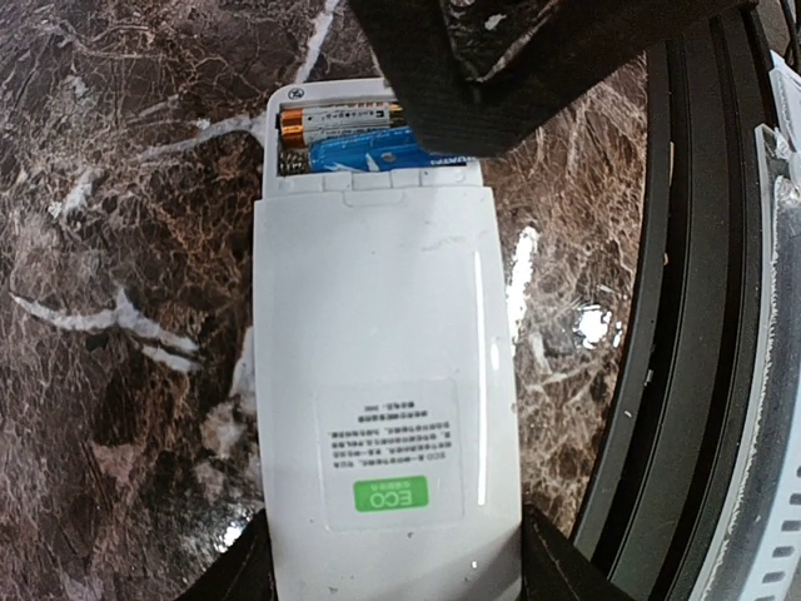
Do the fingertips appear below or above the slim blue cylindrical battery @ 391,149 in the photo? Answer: Below.
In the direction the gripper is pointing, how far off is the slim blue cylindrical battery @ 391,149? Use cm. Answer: 3.8 cm.
